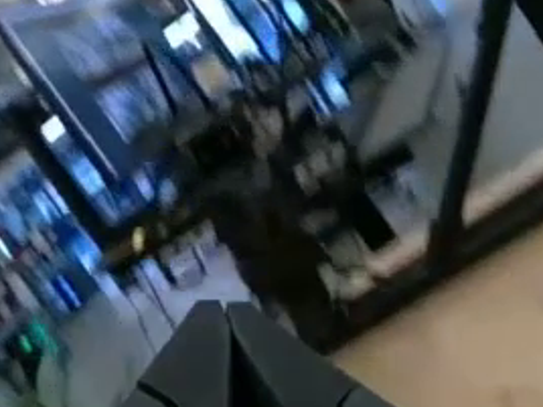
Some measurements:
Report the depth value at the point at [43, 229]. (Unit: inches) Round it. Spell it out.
one hundred sixty-four inches
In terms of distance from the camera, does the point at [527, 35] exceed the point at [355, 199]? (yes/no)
no
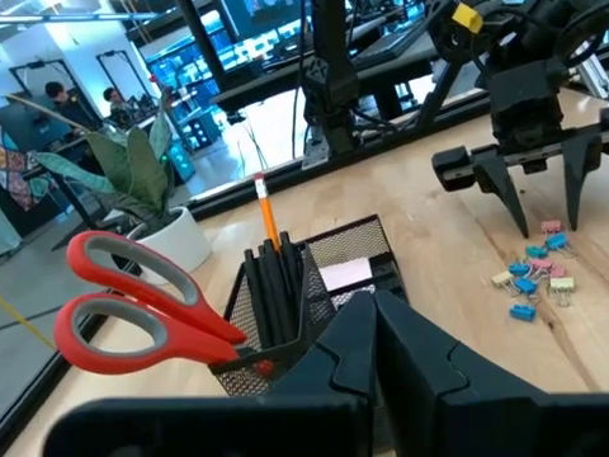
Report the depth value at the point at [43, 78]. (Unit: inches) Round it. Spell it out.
one hundred seventy-two inches
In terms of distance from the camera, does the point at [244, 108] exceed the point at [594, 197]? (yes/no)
yes
